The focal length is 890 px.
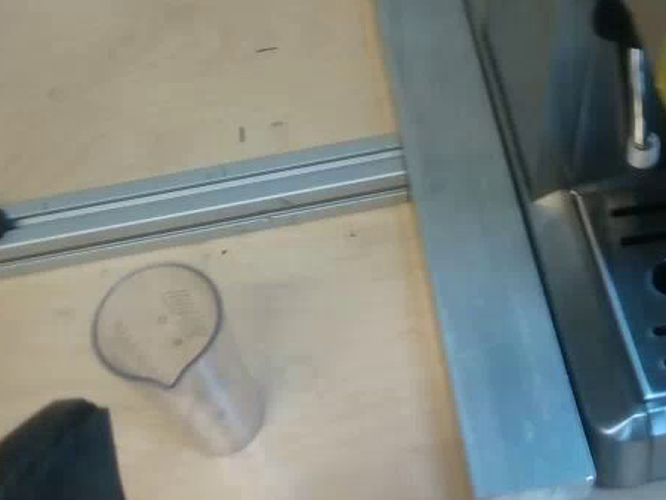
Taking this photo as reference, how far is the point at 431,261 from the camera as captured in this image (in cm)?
43.9

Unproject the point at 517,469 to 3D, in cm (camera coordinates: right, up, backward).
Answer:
(7.7, -9.2, -37.5)

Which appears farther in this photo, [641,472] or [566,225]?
[566,225]

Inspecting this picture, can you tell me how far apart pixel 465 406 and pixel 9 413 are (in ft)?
0.81

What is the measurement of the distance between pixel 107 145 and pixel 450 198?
240 millimetres

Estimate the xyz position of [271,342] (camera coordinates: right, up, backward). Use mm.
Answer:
(-33, -50, -485)

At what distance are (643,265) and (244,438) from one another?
0.21 meters

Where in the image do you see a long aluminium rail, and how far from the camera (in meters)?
[478,253], 0.436 meters

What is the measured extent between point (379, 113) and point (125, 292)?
231 mm

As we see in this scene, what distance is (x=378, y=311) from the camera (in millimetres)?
486

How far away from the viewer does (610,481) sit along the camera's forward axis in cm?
39.9

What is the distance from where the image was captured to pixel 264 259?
0.51 meters

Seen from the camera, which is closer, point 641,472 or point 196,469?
point 641,472

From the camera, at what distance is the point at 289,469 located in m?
0.44

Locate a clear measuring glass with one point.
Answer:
(182, 366)

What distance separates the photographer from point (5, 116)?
603 millimetres

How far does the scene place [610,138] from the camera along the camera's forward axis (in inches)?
16.32

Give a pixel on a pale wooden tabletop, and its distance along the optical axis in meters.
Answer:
(153, 49), 0.619 meters

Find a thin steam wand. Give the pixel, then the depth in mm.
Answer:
(640,107), 386 mm

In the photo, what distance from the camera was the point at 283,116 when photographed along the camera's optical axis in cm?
57.2

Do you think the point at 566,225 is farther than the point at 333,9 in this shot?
No
